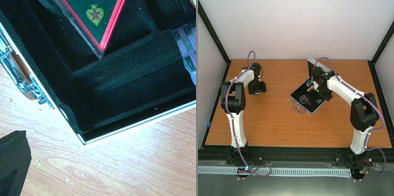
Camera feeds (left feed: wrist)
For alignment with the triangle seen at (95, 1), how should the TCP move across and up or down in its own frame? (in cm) 2.4 cm to the left and 4.9 cm up
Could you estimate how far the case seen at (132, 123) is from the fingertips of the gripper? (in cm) ~6.2 cm
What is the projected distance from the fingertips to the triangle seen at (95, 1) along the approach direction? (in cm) ~7.7 cm
